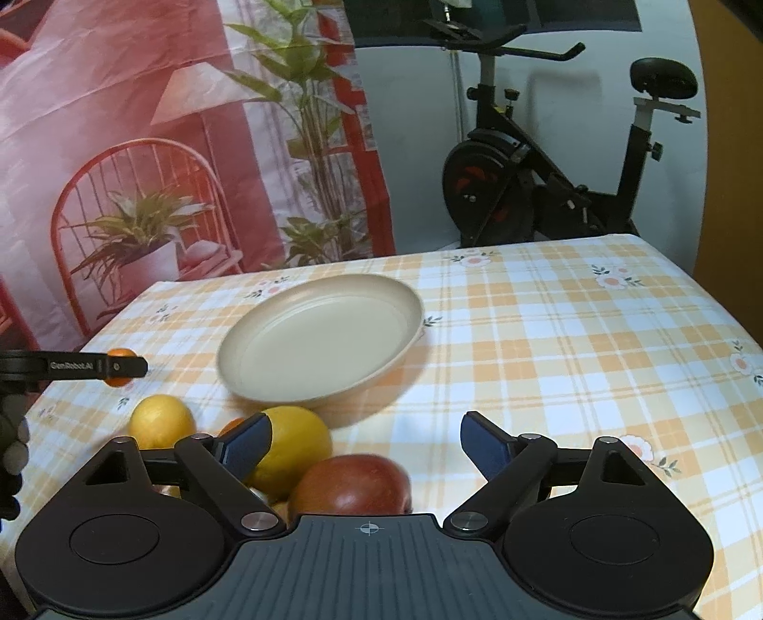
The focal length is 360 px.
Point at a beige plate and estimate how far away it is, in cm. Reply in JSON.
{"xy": [322, 338], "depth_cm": 33.9}
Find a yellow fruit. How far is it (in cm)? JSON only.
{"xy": [300, 444], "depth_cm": 18.3}
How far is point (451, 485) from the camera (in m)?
0.190
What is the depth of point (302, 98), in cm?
75.7
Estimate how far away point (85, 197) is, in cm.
50.5
